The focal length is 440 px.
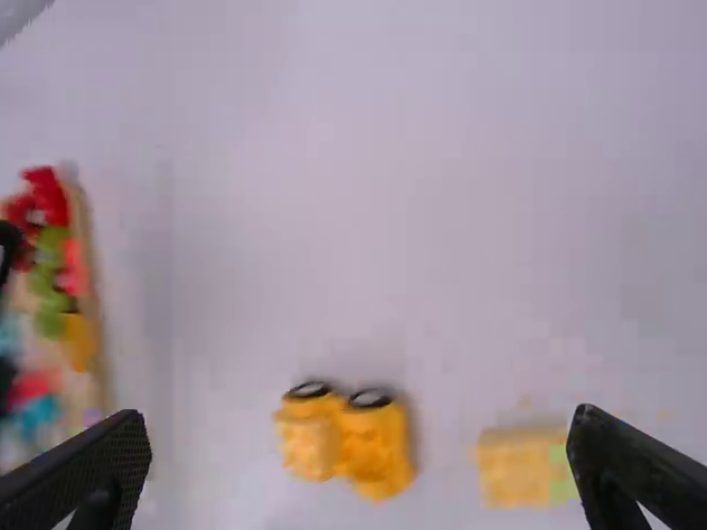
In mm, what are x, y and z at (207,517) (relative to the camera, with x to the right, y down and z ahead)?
(-150, 259, 443)

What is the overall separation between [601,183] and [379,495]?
0.684 ft

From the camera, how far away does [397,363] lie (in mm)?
275

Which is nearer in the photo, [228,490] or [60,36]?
[228,490]

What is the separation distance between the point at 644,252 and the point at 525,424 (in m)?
0.11

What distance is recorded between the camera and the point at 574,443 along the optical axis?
0.303 feet

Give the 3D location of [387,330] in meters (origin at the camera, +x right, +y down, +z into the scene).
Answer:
(0.021, 0.041, 0.275)

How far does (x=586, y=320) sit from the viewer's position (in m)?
0.21

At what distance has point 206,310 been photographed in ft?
1.27

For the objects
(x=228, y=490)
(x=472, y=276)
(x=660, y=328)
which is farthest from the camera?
(x=228, y=490)

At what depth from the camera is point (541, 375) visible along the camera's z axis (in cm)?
22.3

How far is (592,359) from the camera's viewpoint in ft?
0.68

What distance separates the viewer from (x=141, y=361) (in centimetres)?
47.6

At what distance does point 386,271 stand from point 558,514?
16.1 cm

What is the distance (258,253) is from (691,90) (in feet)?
0.88

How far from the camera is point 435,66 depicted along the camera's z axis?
0.23 meters

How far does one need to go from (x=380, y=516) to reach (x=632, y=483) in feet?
0.88

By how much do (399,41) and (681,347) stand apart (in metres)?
0.20

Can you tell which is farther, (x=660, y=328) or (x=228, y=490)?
(x=228, y=490)

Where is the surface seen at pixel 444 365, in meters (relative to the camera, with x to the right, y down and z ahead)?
(0.053, 0.058, 0.255)

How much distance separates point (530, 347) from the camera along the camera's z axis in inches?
8.80

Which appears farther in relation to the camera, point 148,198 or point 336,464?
point 148,198

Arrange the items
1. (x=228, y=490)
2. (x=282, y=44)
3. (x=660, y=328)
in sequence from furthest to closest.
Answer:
(x=228, y=490)
(x=282, y=44)
(x=660, y=328)
